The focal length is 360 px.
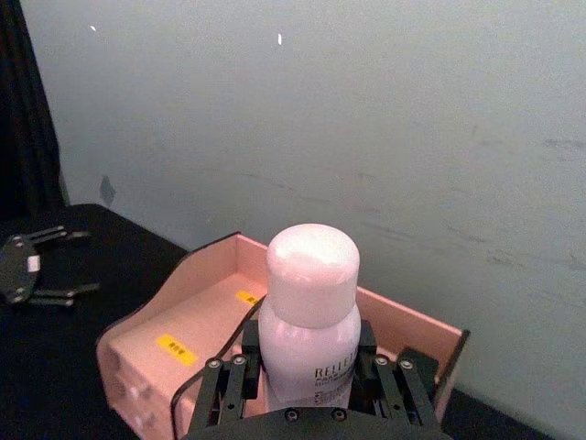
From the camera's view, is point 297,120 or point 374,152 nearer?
point 374,152

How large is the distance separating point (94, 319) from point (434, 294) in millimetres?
442

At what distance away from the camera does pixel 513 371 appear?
38.3 centimetres

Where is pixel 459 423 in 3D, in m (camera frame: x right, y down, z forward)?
(0.176, 0.213, 0.373)

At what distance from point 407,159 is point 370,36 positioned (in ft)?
0.435

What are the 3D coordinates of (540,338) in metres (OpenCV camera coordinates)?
(0.250, 0.118, 0.357)

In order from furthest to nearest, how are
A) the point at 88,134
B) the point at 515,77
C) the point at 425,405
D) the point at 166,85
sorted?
the point at 88,134 > the point at 166,85 > the point at 515,77 > the point at 425,405

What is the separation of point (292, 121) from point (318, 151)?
5.2cm

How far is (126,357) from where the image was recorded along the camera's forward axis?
0.326 meters

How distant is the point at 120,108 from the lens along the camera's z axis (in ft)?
2.240

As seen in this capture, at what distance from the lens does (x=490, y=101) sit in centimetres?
32.2

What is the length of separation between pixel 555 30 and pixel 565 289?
8.81 inches

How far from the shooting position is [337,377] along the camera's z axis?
0.457 feet

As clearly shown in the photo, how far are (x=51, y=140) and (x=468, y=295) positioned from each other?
0.962 m

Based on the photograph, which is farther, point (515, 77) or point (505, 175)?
point (505, 175)

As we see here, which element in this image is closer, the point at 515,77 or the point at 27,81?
the point at 515,77

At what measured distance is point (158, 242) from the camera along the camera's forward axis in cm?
70.4

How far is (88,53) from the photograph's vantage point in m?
0.691

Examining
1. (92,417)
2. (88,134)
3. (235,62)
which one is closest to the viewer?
(92,417)

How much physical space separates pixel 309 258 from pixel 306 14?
14.64 inches

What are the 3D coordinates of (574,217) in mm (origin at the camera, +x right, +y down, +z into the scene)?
(247, -2, 311)

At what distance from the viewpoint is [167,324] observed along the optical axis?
1.207 feet

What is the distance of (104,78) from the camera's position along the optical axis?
68.3 cm
